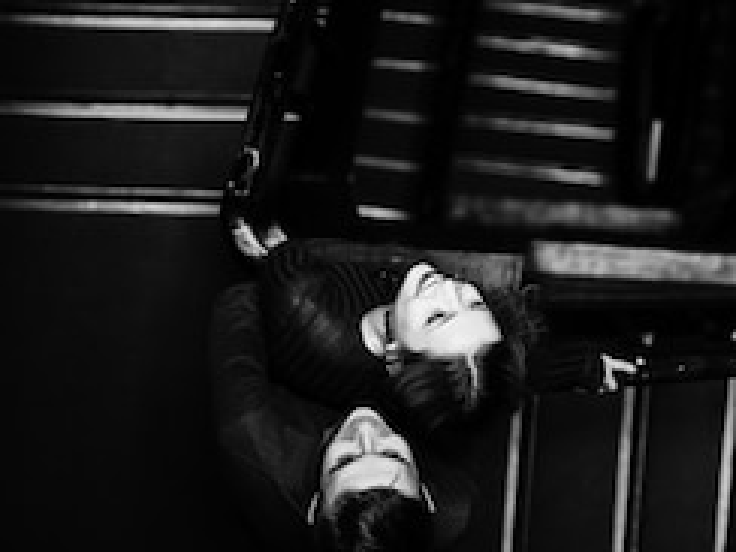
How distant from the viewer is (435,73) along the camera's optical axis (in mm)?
6448

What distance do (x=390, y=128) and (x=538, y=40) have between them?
103 cm

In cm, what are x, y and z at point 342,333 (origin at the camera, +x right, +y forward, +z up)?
(-6, 321, -14)

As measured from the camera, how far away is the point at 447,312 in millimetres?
3033

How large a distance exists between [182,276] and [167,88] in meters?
0.73

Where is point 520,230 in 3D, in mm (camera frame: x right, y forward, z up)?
(777, 6383, 229)

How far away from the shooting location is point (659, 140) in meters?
6.73

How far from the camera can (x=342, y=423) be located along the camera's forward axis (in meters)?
2.99

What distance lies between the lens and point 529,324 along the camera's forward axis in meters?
3.56

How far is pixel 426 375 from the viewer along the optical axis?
9.81 feet

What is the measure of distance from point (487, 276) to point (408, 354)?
30.1 inches

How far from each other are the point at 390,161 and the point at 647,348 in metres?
3.04

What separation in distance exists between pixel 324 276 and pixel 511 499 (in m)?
1.36

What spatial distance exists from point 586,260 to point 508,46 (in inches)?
80.2

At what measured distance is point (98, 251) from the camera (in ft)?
15.7

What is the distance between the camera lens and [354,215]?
5.12 metres

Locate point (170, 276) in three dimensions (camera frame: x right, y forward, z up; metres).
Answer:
(-0.72, 4.80, 0.01)

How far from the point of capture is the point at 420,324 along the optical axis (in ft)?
9.97

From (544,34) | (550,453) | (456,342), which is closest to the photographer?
(456,342)

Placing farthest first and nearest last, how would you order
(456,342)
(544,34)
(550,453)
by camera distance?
(544,34), (550,453), (456,342)

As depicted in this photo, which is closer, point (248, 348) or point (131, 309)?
point (248, 348)

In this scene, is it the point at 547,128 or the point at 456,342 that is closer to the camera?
the point at 456,342

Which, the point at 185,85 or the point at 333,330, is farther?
the point at 185,85
